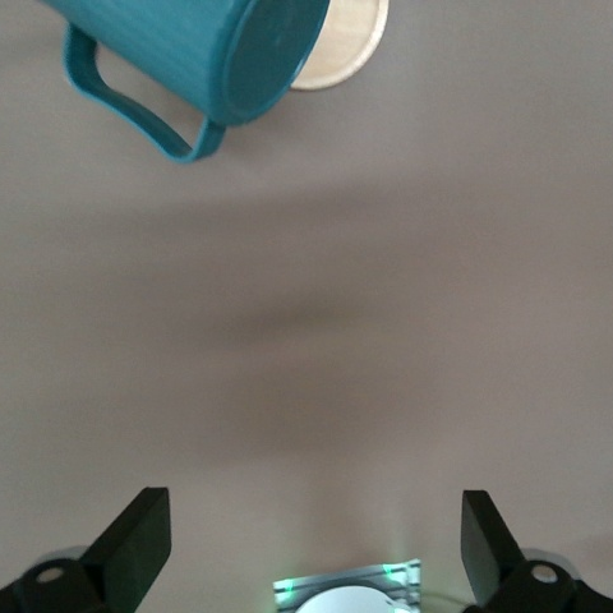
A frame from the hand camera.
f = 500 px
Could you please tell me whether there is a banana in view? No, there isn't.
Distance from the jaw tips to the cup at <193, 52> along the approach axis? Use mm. 54 mm.
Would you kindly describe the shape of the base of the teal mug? The base of the mug is round.
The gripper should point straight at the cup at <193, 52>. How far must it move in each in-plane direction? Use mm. Left by 55 mm, up by 166 mm.
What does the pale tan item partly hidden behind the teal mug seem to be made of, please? It looks like wood.
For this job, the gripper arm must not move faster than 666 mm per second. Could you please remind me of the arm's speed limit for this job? The arm's speed limit is 666 mm per second.
